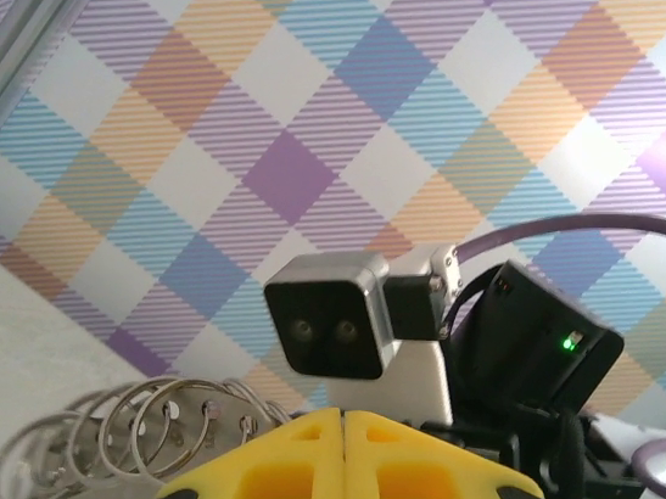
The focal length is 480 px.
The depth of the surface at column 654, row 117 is 0.581 m.
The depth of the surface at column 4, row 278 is 0.551 m.
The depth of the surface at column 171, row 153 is 0.605 m.
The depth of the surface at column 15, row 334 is 0.499 m.
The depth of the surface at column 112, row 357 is 0.577 m.
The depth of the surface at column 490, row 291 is 0.232 m.
